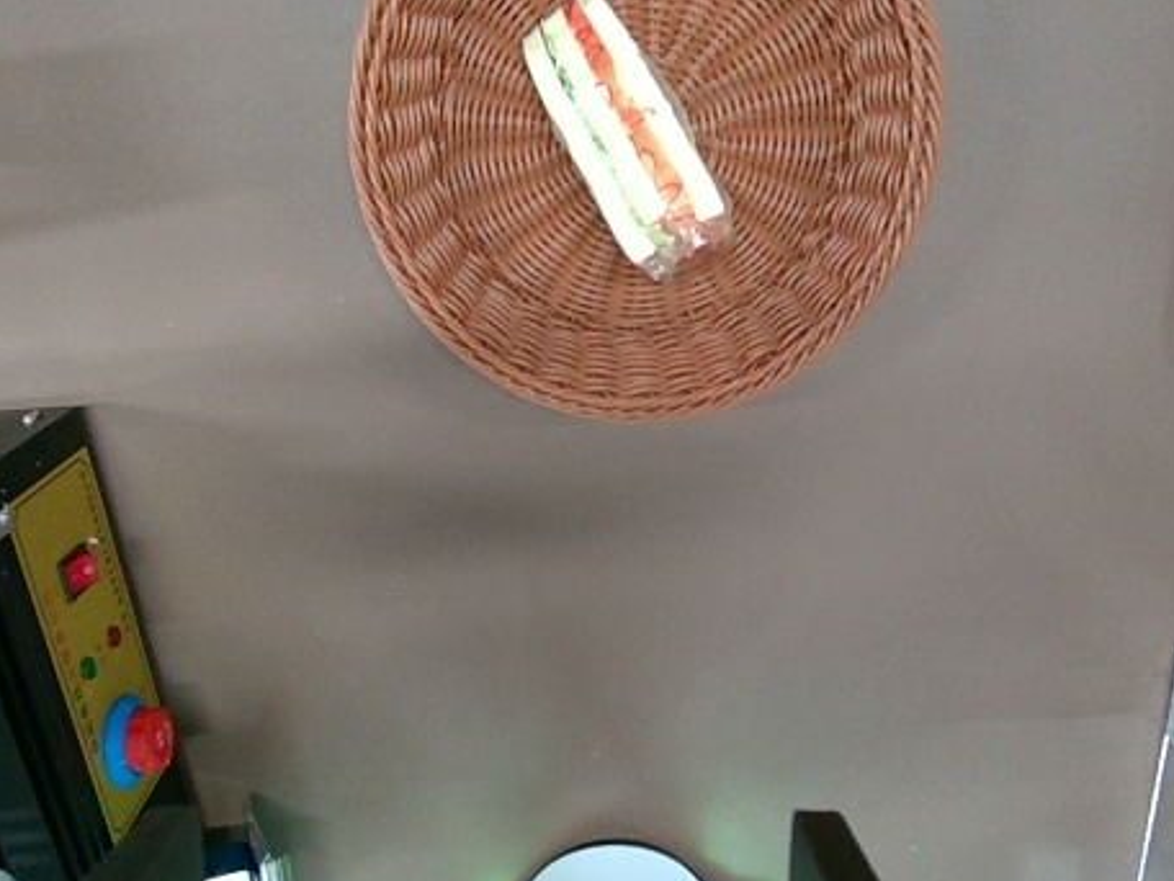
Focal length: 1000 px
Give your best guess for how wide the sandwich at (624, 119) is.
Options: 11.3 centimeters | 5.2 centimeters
5.2 centimeters
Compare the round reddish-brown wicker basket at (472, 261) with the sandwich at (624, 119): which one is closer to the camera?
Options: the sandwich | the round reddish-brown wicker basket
the sandwich
